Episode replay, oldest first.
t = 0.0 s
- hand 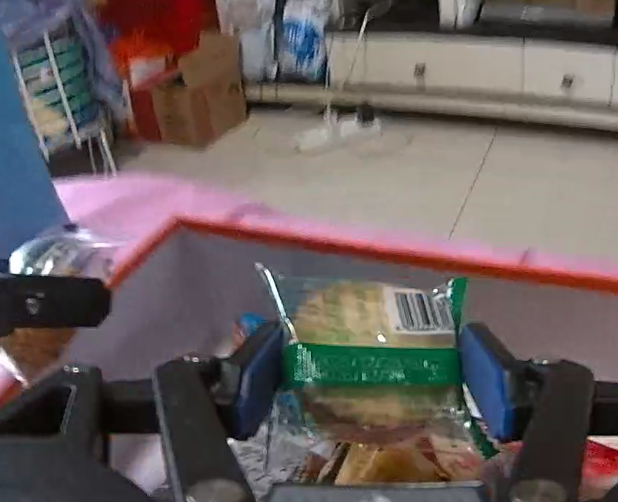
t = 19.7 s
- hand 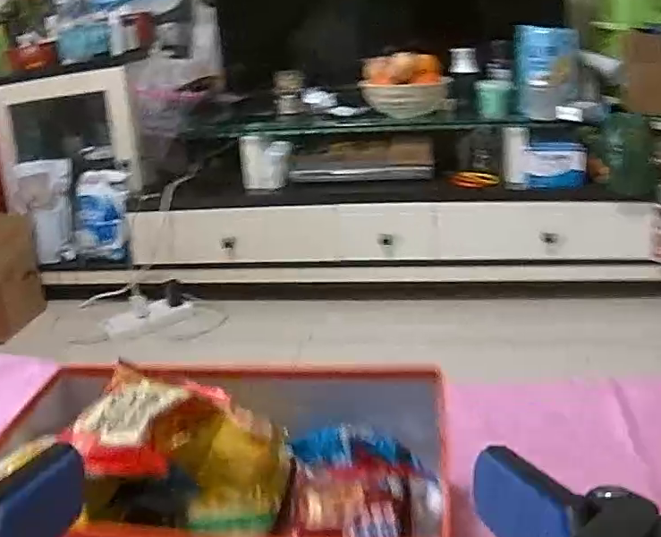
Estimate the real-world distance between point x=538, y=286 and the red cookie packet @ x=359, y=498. Around 1.43 metres
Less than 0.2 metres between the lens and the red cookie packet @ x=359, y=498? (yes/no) No
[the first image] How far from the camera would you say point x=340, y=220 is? Around 1.21 metres
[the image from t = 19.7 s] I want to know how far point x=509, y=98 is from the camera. Around 1.58 metres
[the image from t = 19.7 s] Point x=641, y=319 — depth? Around 1.50 metres
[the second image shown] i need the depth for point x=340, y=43 Around 1.75 metres
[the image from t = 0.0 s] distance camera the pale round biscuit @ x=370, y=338 Around 0.12 metres
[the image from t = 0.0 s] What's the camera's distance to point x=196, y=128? Around 1.55 metres
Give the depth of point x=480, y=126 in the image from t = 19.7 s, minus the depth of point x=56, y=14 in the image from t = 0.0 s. 0.34 metres
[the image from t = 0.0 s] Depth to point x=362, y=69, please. Around 1.48 metres
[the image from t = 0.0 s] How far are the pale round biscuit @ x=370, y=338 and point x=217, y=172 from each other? Around 1.38 metres
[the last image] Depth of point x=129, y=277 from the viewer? Around 1.74 metres
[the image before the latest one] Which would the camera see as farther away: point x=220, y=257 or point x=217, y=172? Point x=217, y=172
